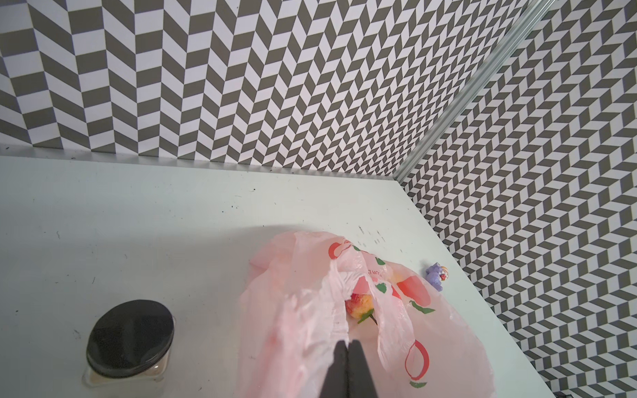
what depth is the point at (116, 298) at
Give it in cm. 25.0 cm
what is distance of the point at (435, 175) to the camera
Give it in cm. 71.9 cm
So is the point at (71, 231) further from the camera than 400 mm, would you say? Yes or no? no
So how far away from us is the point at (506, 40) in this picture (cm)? 55.6 cm
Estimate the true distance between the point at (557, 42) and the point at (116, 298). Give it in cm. 89.8 cm
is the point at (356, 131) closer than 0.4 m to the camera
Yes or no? no
